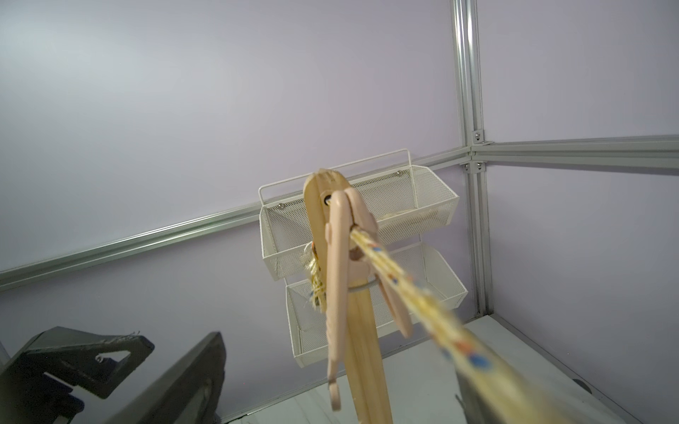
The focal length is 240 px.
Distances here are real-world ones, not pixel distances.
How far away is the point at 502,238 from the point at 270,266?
52.4cm

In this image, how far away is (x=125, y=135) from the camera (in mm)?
418

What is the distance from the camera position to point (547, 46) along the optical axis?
0.373 metres

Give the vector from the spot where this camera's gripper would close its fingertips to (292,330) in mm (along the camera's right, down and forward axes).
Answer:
(-77, 153, 326)

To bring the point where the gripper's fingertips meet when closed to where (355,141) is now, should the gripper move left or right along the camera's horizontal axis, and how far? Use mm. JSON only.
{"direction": "right", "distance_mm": 41}

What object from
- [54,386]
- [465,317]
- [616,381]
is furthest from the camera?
[465,317]

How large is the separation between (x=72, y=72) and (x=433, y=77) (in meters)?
0.655

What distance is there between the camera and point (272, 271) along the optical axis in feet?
1.184

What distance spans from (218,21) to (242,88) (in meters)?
0.106

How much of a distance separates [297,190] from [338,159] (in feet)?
0.343

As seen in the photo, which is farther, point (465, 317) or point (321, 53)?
point (465, 317)

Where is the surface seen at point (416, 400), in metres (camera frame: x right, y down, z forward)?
(0.157, 0.350, 0.461)

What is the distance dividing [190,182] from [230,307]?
258 millimetres

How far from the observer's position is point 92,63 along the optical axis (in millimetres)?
390

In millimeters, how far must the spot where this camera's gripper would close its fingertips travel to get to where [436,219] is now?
357

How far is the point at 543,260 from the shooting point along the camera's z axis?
0.465 metres

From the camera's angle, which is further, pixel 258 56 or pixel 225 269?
pixel 225 269

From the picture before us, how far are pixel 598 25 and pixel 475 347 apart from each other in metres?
0.468

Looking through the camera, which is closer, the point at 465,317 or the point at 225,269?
the point at 225,269

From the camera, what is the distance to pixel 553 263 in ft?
1.473

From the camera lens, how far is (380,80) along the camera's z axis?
0.490m

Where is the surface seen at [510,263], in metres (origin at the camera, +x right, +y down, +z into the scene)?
(0.403, 0.121, 0.545)

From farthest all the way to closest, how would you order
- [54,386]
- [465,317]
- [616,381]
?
[465,317], [616,381], [54,386]

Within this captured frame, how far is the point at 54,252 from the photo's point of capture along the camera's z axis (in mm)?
429

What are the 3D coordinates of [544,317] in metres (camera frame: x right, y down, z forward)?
(0.436, 0.215, 0.496)

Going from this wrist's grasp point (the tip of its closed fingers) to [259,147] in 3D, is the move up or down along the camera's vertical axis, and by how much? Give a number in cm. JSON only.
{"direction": "up", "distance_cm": 16.0}

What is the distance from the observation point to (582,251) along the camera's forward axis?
395 mm
